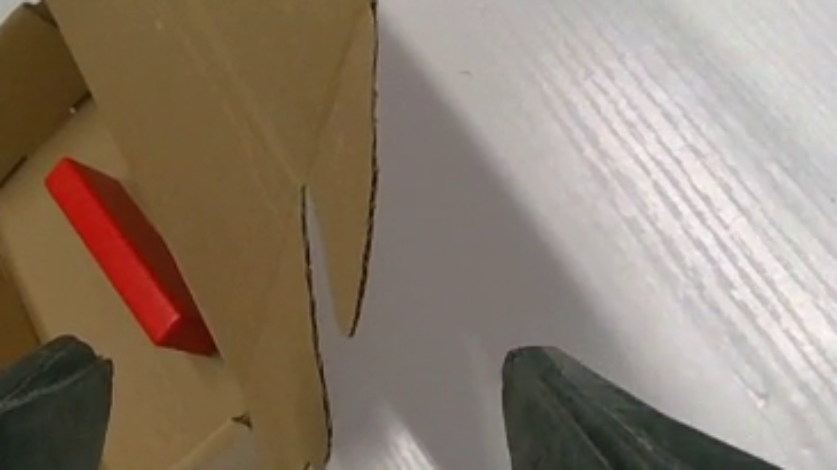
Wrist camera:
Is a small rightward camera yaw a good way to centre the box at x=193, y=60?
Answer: No
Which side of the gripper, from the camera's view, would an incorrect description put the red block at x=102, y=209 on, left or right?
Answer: Right
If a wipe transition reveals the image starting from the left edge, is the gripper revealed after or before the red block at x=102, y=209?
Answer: After
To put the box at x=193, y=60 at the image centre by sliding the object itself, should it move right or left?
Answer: Right
